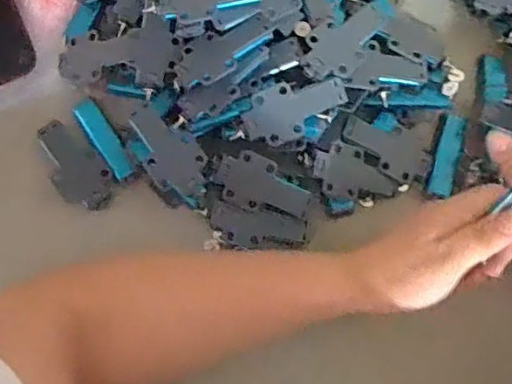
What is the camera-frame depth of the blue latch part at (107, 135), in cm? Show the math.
Opposite edges: (79, 102), (128, 179)
Real span across the line of sight ≈ 7.3 cm
Span in pixels = √((128 - 79)² + (179 - 102)²) = 91 px
Focal length ≈ 540 px
Depth = focal length · real span / span in pixels = 540 · 7.3 / 91 = 43.3 cm
